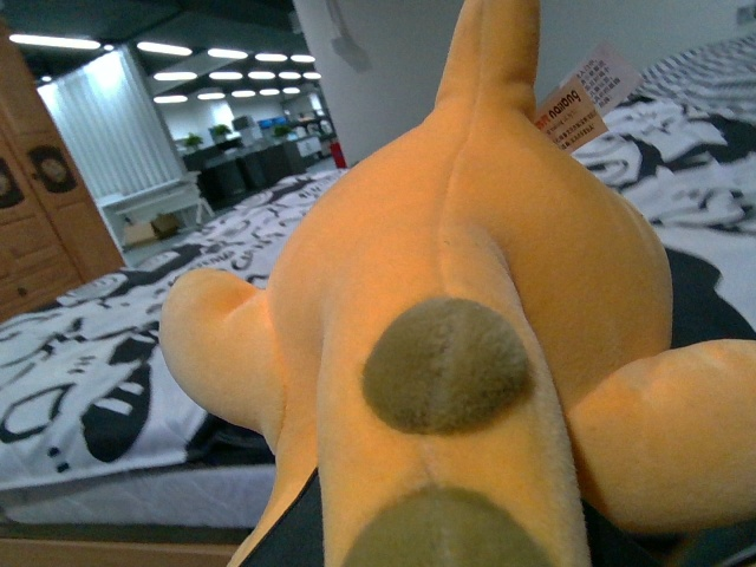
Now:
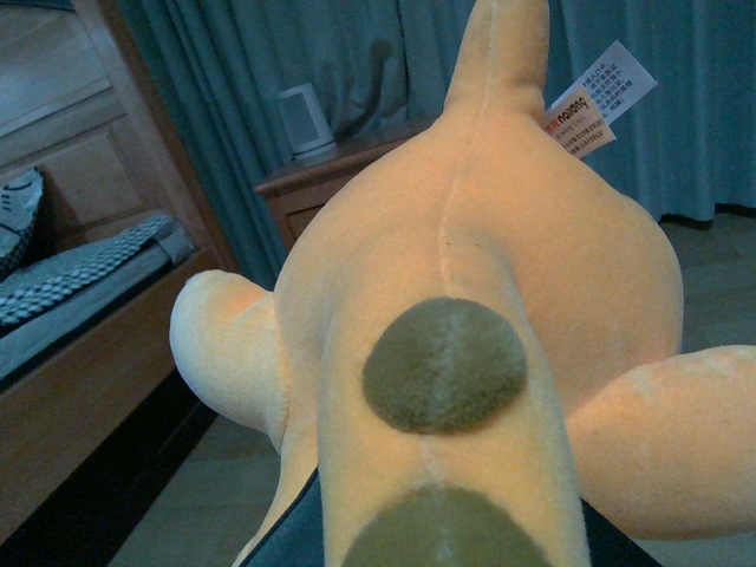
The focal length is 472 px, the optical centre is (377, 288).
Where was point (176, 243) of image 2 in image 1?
hidden
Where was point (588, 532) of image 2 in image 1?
on the gripper
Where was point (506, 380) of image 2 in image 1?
on the gripper
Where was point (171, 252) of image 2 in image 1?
hidden
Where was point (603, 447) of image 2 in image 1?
moved
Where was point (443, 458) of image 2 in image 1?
moved
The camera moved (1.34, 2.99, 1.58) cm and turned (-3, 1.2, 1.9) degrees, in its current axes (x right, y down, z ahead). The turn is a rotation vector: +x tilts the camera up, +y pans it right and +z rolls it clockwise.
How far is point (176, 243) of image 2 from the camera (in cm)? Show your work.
Match in image 1: hidden, so can't triangulate
Depth ≈ 100.6 cm
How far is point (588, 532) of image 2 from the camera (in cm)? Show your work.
Match in image 1: it moves with the camera, so can't triangulate
Depth ≈ 6.6 cm
